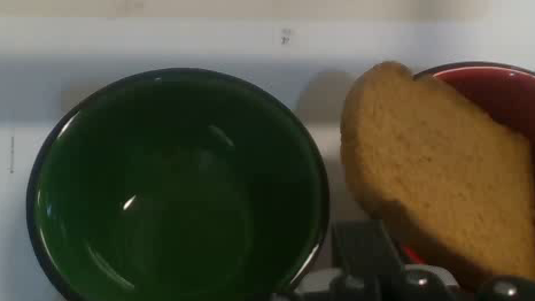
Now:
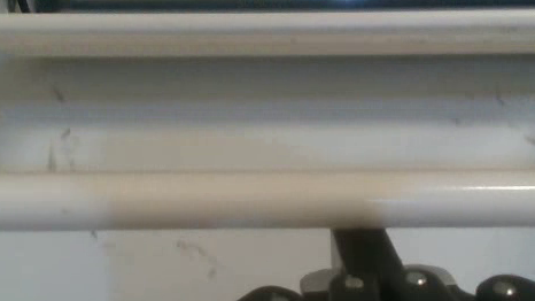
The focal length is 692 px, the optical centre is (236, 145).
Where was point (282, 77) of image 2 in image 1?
out of view
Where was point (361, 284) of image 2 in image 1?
on the gripper
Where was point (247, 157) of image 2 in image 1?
out of view
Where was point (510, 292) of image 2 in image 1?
on the gripper
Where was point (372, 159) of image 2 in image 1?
out of view
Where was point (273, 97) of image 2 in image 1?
out of view
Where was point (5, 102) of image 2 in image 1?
out of view
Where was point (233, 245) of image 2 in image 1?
out of view
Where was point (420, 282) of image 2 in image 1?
on the gripper
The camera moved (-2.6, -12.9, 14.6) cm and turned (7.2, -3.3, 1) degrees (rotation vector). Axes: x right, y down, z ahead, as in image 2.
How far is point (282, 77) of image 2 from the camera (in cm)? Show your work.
Match in image 1: out of view, so can't triangulate
Depth ≈ 46.3 cm
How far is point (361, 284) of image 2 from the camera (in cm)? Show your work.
Match in image 1: it moves with the camera, so can't triangulate
Depth ≈ 13.4 cm
